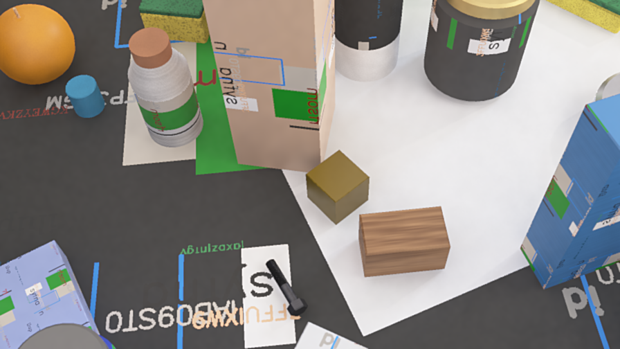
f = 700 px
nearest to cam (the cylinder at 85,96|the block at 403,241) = block
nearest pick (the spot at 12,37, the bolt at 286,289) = bolt at 286,289
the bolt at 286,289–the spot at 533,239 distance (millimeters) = 180
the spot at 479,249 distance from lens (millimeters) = 525
